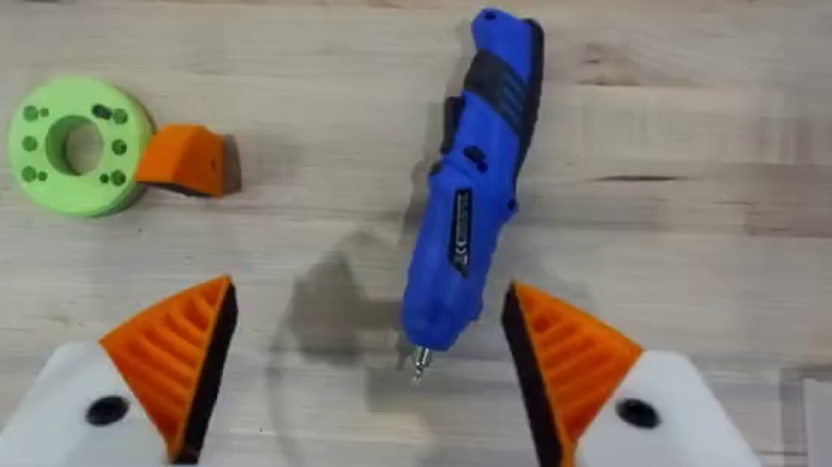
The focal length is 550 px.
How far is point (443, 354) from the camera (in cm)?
36.0
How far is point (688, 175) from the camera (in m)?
0.350
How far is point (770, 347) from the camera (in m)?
0.351
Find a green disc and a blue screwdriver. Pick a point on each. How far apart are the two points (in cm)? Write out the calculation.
Green disc: at (73, 103), depth ≈ 34.4 cm
Blue screwdriver: at (492, 113), depth ≈ 31.7 cm
Offset in the image plane ≈ 25.5 cm
Depth offset = 34.4 − 31.7 = 2.7 cm
Total distance = √(offset in the image plane² + depth offset²) = √(25.5² + 2.7²) = 25.6 cm
